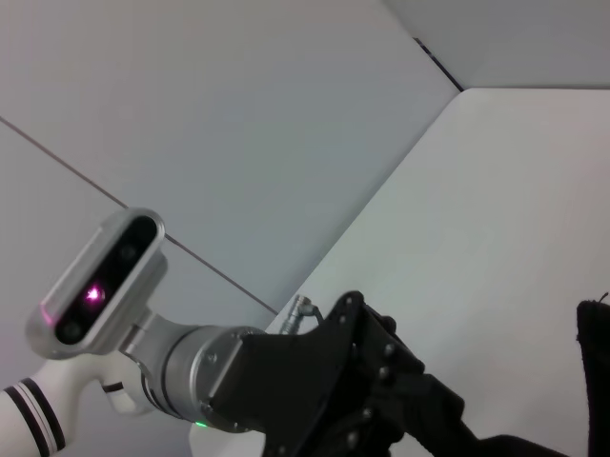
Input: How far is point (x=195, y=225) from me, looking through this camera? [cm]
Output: 74.5 cm
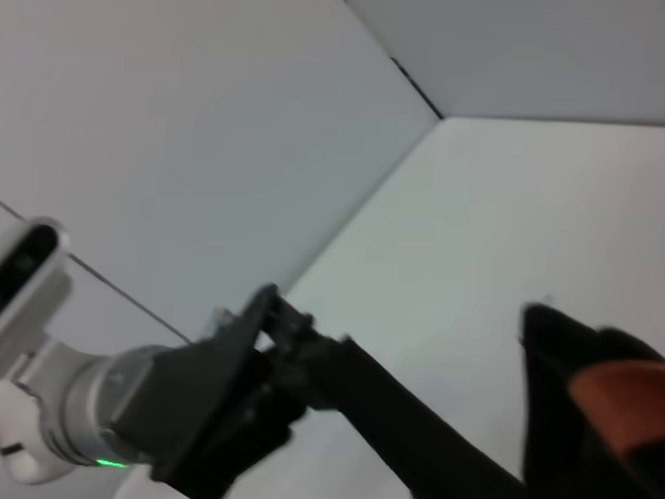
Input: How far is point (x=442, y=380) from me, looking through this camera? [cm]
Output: 53.2 cm
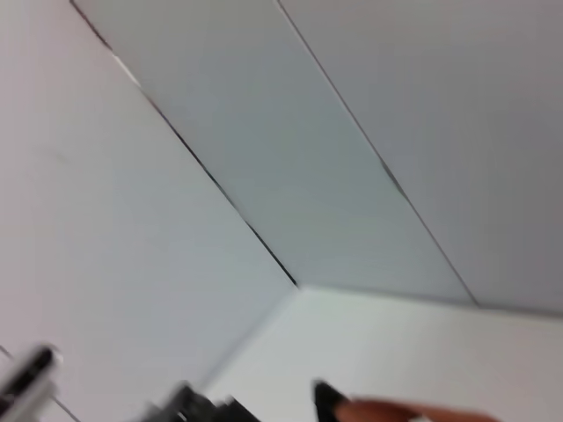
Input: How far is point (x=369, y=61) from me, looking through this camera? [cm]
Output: 48.6 cm
